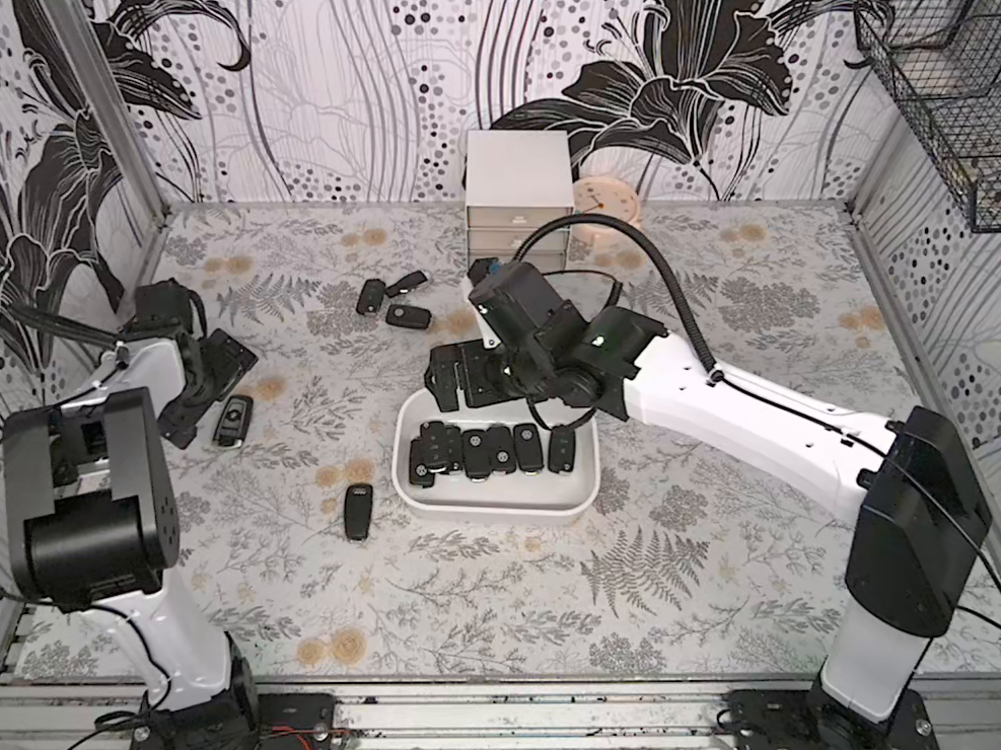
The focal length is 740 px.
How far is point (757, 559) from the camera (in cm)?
86.5
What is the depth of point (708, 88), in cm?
111.2
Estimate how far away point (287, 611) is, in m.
0.835
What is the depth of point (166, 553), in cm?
50.5
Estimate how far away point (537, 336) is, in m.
0.624
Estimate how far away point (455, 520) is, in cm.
89.6
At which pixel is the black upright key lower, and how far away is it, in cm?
(359, 499), 90.4 cm
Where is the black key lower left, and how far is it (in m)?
(452, 434), 0.955 m
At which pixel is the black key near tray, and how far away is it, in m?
(427, 449), 0.932 m
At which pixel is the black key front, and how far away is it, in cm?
(477, 446), 94.2 cm
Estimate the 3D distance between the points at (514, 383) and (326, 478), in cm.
36.4
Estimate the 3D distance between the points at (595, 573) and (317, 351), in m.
0.477
